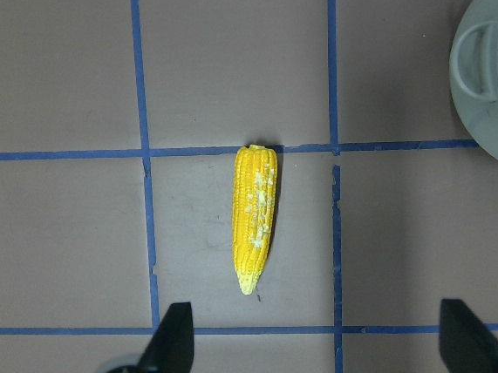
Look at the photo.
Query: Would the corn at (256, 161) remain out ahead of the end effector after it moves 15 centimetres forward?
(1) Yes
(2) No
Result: 1
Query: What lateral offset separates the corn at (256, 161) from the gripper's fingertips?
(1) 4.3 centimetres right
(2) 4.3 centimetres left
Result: 2
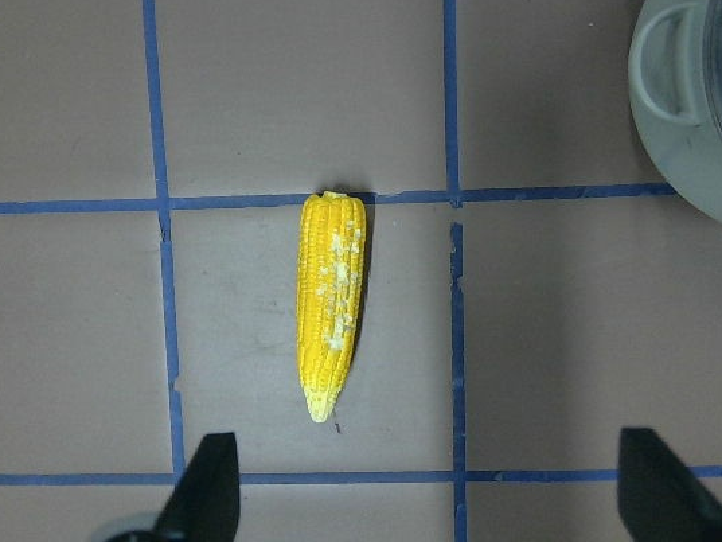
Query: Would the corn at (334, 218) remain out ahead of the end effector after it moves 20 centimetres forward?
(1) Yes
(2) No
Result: 1
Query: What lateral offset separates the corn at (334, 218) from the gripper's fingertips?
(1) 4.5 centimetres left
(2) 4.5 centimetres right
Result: 1
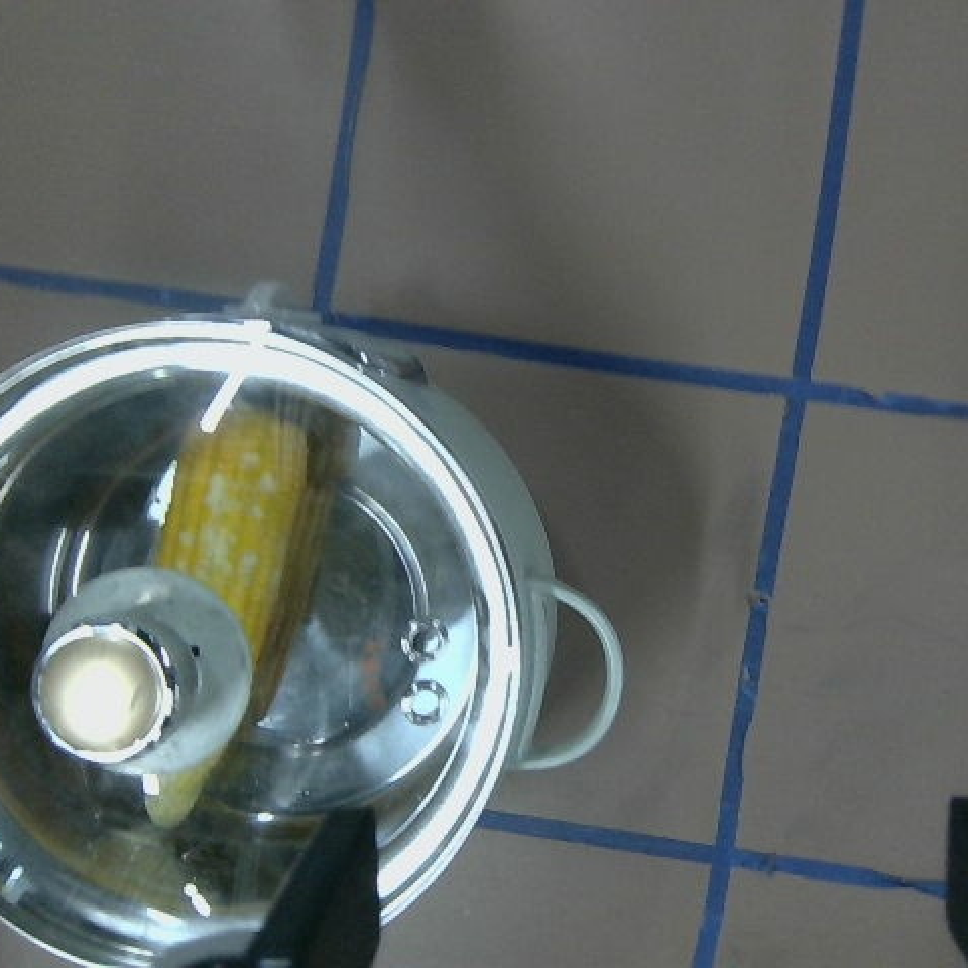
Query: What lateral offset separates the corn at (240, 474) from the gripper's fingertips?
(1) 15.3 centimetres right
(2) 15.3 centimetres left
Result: 2
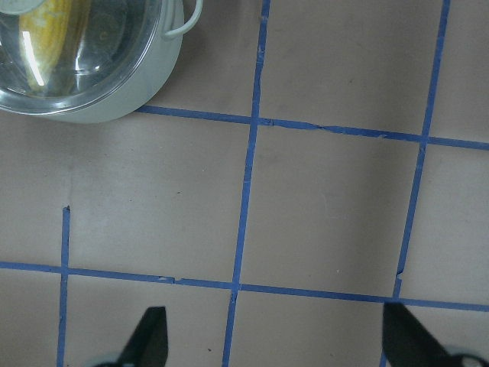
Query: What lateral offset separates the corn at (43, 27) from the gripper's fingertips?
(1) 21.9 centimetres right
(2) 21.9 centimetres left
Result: 2
